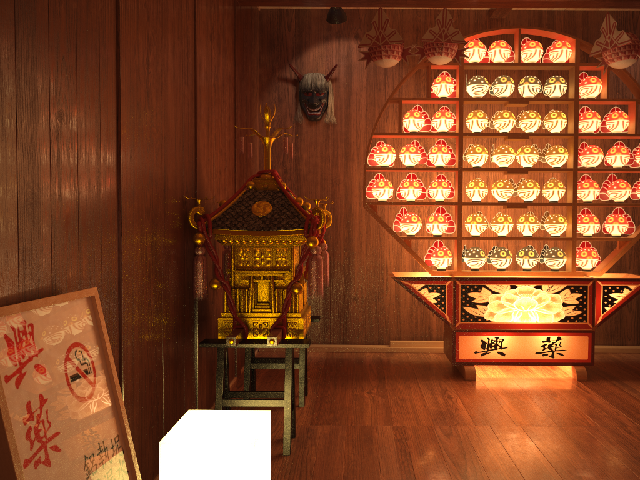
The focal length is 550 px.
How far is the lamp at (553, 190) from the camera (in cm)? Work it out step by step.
Edge pixels: (560, 181), (546, 198)
Real size: about 14.6 cm
Apparent size = sqrt((560 - 546)^2 + (198 - 181)^2) = 22 px
Depth = focal length * real size / apparent size = 550 * 14.6 / 22 = 365.0 cm
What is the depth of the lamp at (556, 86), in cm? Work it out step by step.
Edge pixels: (543, 87), (567, 87)
Real size: about 15.2 cm
Apparent size = 567 - 543 = 24 px
Depth = focal length * real size / apparent size = 550 * 15.2 / 24 = 348.3 cm
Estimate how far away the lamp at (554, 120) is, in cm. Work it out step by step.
Edge pixels: (542, 120), (567, 120)
Real size: about 15.9 cm
Apparent size = 567 - 542 = 25 px
Depth = focal length * real size / apparent size = 550 * 15.9 / 25 = 349.8 cm
